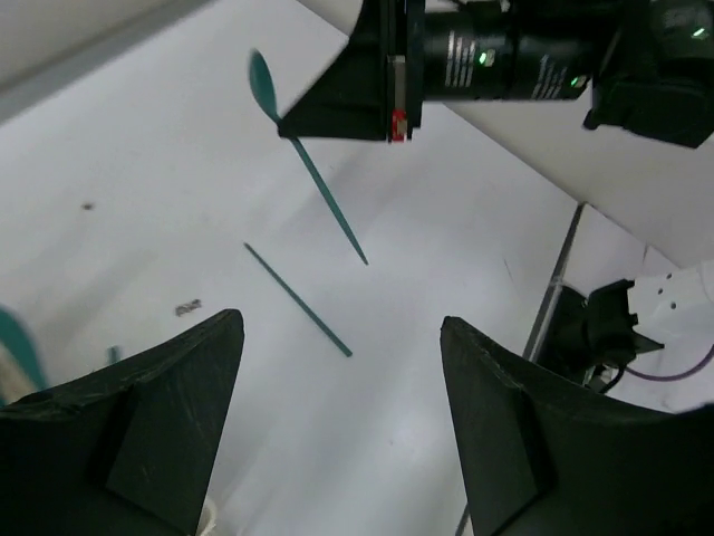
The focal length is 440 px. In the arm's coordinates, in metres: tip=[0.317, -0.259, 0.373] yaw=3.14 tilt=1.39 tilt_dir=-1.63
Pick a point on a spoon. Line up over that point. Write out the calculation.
Spoon: at (259, 73)
Spot straight below the gripper: (249, 446)
Error right in the image ≈ -0.042 m (as if seen from straight overhead; perspective puts the point's pixel right of the landing spot)
Error up in the image ≈ 0.209 m
Image right, in the arm's axes = (cos(yaw), sin(yaw)) = (cos(3.14), sin(3.14)) = (-1.000, 0.002)
Image up, in the arm's axes = (-sin(yaw), cos(yaw)) = (-0.002, -1.000)
Move = error right · image right + error up · image up = -0.042 · (-1.000, 0.002) + 0.209 · (-0.002, -1.000) = (0.042, -0.209) m
Goal = tip + move = (0.317, -0.259) + (0.042, -0.209) = (0.359, -0.468) m
Length of the move = √(0.042² + (-0.209)²) = 0.213 m
Already lined up (within 0.02 m)? 0.213 ≥ 0.02, so no
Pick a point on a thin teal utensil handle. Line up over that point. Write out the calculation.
Thin teal utensil handle: at (316, 318)
Spot straight below the gripper: (249, 446)
Error right in the image ≈ 0.062 m
Error up in the image ≈ 0.147 m
Image right, in the arm's axes = (cos(yaw), sin(yaw)) = (cos(3.14), sin(3.14)) = (-1.000, 0.002)
Image up, in the arm's axes = (-sin(yaw), cos(yaw)) = (-0.002, -1.000)
Move = error right · image right + error up · image up = 0.062 · (-1.000, 0.002) + 0.147 · (-0.002, -1.000) = (-0.062, -0.147) m
Goal = tip + move = (0.317, -0.259) + (-0.062, -0.147) = (0.255, -0.406) m
Length of the move = √((-0.062)² + (-0.147)²) = 0.160 m
Already lined up (within 0.02 m)? 0.160 ≥ 0.02, so no
